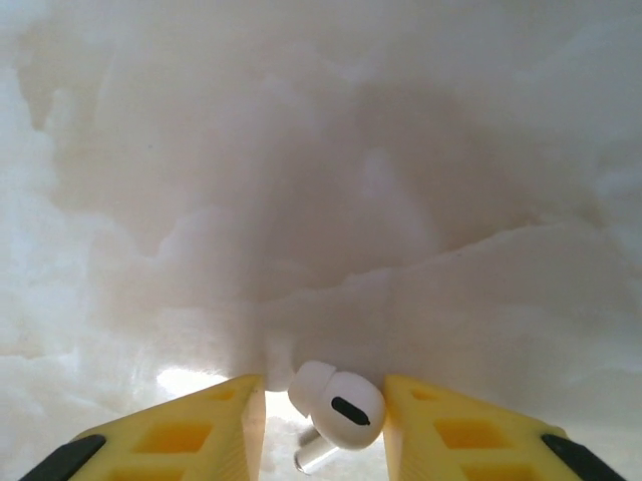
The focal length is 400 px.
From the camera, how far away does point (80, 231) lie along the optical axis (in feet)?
0.311

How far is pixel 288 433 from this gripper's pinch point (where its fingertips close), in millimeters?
18

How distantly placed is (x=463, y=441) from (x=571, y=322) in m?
0.036

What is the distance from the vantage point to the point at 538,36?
0.237ft

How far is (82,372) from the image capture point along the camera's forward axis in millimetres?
105

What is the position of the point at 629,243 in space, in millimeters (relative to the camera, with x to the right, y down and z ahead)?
(62, 0, 79)

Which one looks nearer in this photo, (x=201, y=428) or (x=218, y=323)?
(x=201, y=428)

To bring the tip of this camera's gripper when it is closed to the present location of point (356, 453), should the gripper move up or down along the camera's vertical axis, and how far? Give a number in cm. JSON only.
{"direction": "down", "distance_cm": 1.8}

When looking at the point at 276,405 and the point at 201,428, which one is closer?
the point at 201,428

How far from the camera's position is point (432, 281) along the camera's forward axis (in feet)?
0.283

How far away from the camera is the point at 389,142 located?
80 mm

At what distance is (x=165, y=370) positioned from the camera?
0.333 ft

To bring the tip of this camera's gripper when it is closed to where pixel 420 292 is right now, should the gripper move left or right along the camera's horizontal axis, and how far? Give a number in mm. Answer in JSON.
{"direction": "right", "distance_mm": 21}

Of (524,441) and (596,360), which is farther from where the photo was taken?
(596,360)

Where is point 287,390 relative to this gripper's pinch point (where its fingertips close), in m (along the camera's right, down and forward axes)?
(-0.009, 0.001, 0.005)

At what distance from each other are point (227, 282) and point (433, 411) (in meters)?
0.052

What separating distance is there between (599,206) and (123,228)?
0.340 feet

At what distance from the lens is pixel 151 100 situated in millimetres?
85

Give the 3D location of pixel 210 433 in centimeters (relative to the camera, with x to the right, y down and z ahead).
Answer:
(-1.8, 3.1, 6.5)

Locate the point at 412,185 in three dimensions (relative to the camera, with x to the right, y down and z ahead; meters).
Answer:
(0.019, -0.012, 0.082)

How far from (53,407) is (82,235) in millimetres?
53

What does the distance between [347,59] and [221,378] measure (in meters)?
0.080

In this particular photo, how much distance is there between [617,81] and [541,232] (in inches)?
1.21

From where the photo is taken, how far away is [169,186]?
8.9 centimetres

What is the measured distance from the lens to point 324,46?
0.078m
